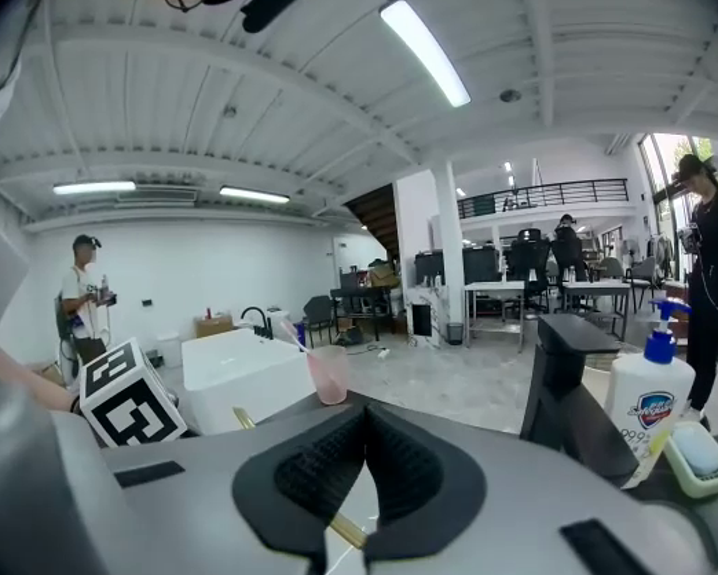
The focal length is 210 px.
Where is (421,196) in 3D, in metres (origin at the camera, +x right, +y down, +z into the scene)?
(1.337, -1.988, 4.224)

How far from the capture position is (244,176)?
2889 millimetres

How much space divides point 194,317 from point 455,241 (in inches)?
200.69

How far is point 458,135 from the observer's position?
2.551 metres

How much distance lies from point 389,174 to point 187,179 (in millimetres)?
3514

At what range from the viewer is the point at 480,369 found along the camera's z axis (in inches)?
77.34

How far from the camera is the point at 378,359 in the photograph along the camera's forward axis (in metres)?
2.650

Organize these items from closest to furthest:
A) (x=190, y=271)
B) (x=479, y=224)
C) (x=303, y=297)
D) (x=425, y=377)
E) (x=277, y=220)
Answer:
1. (x=425, y=377)
2. (x=190, y=271)
3. (x=277, y=220)
4. (x=303, y=297)
5. (x=479, y=224)

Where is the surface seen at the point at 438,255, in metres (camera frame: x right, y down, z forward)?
(1.277, -0.533, 3.241)

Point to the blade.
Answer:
(343, 528)

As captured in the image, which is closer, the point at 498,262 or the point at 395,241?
the point at 498,262

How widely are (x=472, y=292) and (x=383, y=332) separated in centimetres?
177.5

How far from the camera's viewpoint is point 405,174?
3379 millimetres

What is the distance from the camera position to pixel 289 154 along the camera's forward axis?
2.867 m

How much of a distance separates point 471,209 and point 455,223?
539.0cm

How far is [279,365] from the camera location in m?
1.221

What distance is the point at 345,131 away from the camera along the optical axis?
2482 millimetres

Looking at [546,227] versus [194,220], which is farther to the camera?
[546,227]
